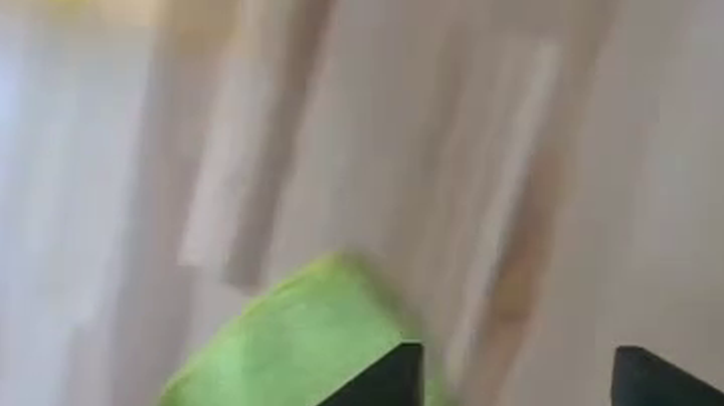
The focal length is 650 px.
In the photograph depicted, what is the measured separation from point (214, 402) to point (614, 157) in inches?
6.81

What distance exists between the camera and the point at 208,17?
27.1cm

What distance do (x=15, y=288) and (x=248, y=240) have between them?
0.15 m

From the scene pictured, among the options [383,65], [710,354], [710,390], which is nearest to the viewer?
[710,390]

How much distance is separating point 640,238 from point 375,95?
10.0 centimetres

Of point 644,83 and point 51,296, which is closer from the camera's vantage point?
point 644,83

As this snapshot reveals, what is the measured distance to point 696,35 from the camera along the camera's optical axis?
0.17 metres

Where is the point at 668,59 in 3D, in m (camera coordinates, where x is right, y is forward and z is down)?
(0.084, 0.171, -0.040)

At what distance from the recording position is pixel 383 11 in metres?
0.23

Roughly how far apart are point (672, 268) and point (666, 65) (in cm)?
5.6

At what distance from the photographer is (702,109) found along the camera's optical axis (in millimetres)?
165

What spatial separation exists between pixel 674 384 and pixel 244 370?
0.622 ft

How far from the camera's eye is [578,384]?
0.587 feet

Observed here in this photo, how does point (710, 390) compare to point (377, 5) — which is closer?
point (710, 390)

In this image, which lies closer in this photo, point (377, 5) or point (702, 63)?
point (702, 63)

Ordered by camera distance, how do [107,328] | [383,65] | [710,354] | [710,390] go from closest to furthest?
[710,390] → [710,354] → [383,65] → [107,328]

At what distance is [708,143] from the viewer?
0.16 meters

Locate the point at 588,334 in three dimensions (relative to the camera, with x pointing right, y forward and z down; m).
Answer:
(0.065, 0.179, 0.038)

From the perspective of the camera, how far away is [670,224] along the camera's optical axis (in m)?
0.17

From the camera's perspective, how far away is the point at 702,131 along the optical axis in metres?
0.16

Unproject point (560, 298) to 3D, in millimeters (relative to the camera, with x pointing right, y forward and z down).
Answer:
(58, 184, 28)

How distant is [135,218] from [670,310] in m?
0.22

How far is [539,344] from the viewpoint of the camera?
18.6cm
